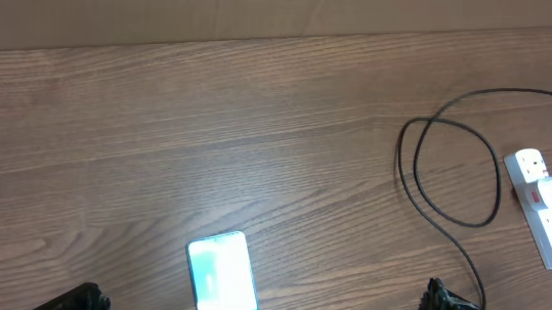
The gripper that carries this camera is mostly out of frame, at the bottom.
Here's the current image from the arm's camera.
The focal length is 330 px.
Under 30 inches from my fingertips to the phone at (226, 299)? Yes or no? Yes
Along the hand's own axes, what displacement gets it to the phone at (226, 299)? Left by 2.0 inches; down by 9.6 inches; forward by 9.6 inches
